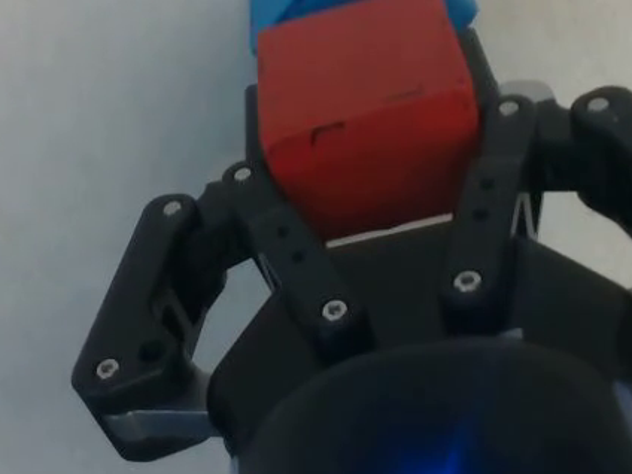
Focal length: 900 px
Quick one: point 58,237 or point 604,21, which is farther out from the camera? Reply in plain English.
I think point 58,237.
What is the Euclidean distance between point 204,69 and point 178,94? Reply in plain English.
Around 1.5cm.
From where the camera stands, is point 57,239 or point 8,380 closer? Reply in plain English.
That would be point 57,239.
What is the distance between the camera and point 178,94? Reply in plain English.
It's roughly 33.8cm from the lens.
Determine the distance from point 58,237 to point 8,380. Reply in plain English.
About 10.0cm apart.
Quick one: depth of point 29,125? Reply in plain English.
Close to 34.4cm.
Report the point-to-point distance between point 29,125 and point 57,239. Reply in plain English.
approx 5.8cm
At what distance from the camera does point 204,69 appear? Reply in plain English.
Point 204,69 sits about 33.2cm away.
